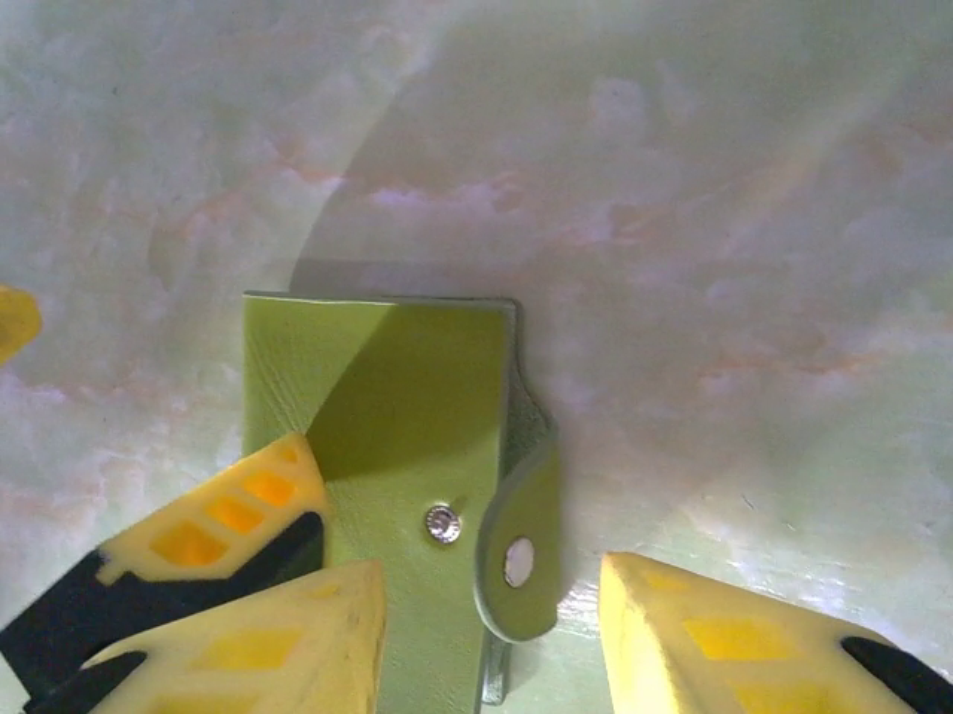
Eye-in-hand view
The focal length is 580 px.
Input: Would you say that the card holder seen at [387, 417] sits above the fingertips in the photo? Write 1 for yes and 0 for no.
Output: 1.
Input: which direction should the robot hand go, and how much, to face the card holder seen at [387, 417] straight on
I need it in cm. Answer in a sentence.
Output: Slide 2.4 cm left and 0.1 cm up.
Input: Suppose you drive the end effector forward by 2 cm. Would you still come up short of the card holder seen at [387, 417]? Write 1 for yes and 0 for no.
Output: 1
